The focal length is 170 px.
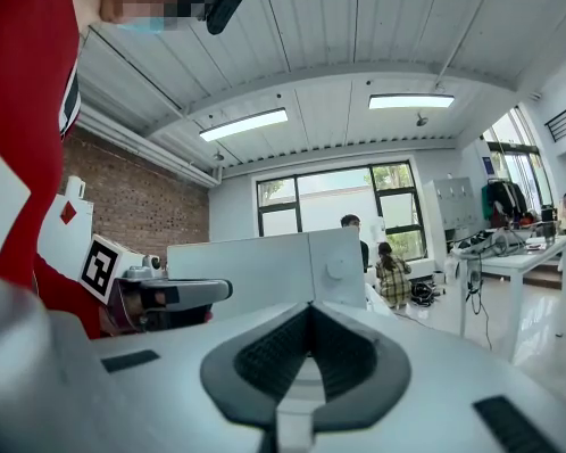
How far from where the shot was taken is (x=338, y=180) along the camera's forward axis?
3386 millimetres

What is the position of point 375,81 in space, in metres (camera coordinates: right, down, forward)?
(1.073, -1.794, 1.504)

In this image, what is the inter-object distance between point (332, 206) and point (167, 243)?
3.142 m

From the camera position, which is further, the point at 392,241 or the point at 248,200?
the point at 248,200

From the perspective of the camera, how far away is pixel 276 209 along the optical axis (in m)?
3.741

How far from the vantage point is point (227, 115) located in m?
2.144

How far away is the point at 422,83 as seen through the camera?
53.13 inches

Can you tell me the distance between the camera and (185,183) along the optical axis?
10.644ft

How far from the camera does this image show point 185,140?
2.571 m

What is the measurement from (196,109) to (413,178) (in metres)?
4.012

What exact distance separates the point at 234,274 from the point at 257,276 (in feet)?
0.162

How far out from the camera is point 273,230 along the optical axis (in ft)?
12.267

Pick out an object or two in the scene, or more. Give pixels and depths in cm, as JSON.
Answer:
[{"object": "microwave", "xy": [269, 265], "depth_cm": 32.1}]

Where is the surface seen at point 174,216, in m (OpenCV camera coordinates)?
(-1.977, -0.162, 2.925)

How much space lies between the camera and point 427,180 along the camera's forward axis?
2.619 m

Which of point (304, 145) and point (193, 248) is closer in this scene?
point (193, 248)

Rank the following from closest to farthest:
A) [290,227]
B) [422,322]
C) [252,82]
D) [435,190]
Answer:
[422,322] < [252,82] < [435,190] < [290,227]

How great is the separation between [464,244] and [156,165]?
155.84 inches
